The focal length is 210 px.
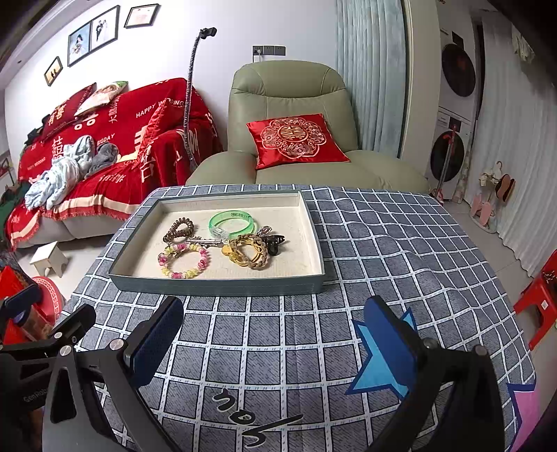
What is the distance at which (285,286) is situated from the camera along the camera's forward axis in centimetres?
23.9

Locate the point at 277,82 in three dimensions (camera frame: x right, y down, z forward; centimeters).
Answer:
(3.1, -90.9, 101.8)

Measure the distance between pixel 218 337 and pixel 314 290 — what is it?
0.12 metres

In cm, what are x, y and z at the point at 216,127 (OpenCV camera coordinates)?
(-44.1, -86.6, 148.9)

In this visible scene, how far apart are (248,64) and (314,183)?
3.242 ft

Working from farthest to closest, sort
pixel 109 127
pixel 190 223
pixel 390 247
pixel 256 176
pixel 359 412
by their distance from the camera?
pixel 109 127 → pixel 256 176 → pixel 190 223 → pixel 390 247 → pixel 359 412

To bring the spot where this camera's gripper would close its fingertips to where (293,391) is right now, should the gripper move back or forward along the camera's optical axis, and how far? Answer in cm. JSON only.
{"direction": "forward", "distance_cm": 3.1}

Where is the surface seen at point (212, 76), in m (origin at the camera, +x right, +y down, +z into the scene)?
(-0.465, -1.241, 1.252)

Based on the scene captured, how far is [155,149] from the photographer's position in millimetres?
755

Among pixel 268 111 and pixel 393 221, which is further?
pixel 268 111

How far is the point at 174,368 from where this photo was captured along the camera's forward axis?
6.82 inches

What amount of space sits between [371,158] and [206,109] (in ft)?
3.81

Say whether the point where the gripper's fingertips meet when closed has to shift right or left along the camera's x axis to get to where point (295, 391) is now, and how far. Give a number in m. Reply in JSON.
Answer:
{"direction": "right", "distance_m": 0.020}

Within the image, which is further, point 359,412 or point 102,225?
point 102,225

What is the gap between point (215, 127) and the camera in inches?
56.38

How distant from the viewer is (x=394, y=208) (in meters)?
0.41

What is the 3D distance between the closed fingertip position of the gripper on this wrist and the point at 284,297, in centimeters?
12.6

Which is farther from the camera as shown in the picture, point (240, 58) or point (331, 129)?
point (240, 58)

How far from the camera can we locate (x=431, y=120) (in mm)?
873

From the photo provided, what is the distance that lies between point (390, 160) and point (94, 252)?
72.47 inches

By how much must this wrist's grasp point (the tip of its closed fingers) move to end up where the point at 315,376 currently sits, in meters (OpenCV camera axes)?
(0.040, 0.097, 0.043)

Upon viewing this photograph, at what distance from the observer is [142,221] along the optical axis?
33.0 centimetres

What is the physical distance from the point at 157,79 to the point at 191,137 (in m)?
0.89

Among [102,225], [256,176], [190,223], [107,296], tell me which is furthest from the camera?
[102,225]

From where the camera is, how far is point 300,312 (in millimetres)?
232

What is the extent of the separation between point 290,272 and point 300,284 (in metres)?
0.04

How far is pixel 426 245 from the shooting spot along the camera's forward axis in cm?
31.2
